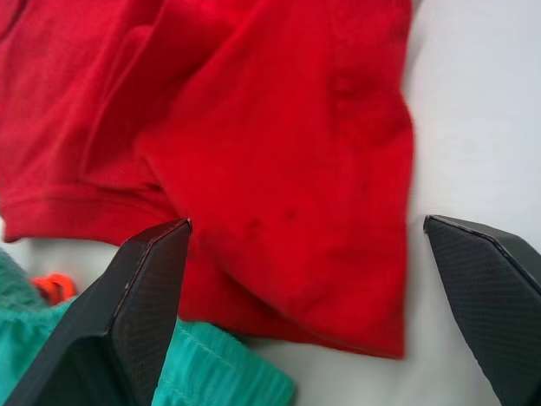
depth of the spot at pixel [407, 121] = 3.9 inches.
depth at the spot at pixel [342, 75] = 4.0 inches.
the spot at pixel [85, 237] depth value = 5.9 inches.
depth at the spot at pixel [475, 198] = 3.8 inches.
